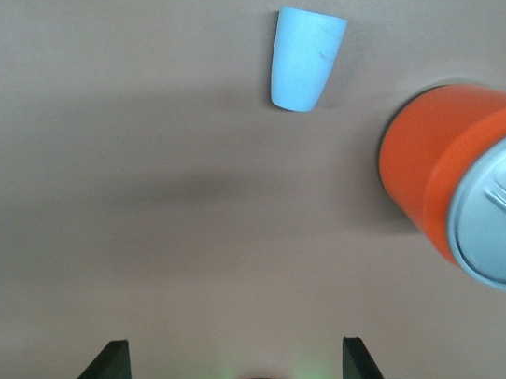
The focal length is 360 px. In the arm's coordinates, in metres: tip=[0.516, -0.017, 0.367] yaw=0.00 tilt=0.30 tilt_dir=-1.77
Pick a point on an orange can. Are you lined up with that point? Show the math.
Orange can: at (469, 150)
Where the gripper would land: (266, 148)
Gap right in the picture ≈ 0.181 m
Gap up in the picture ≈ 0.043 m
Picture right, in the arm's axes = (cos(yaw), sin(yaw)) = (cos(0.00), sin(0.00)) = (1.000, 0.000)
Picture up, in the arm's axes = (-sin(yaw), cos(yaw)) = (0.000, 1.000)
Move = gap right · picture right + gap up · picture up = 0.181 · (1.000, 0.000) + 0.043 · (0.000, 1.000) = (0.181, 0.043) m
New position = tip + move = (0.516, -0.017) + (0.181, 0.043) = (0.697, 0.026) m
Length of the move = √(0.181² + 0.043²) = 0.186 m
Lined up (within 0.02 m)? 0.186 ≥ 0.02, so no
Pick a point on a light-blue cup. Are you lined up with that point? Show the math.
Light-blue cup: at (309, 37)
Where the gripper would land: (266, 148)
Gap right in the picture ≈ 0.049 m
Gap up in the picture ≈ 0.137 m
Picture right, in the arm's axes = (cos(yaw), sin(yaw)) = (cos(0.00), sin(0.00)) = (1.000, 0.000)
Picture up, in the arm's axes = (-sin(yaw), cos(yaw)) = (0.000, 1.000)
Move = gap right · picture right + gap up · picture up = 0.049 · (1.000, 0.000) + 0.137 · (0.000, 1.000) = (0.049, 0.137) m
New position = tip + move = (0.516, -0.017) + (0.049, 0.137) = (0.565, 0.120) m
Length of the move = √(0.049² + 0.137²) = 0.145 m
Lined up (within 0.02 m)? 0.145 ≥ 0.02, so no
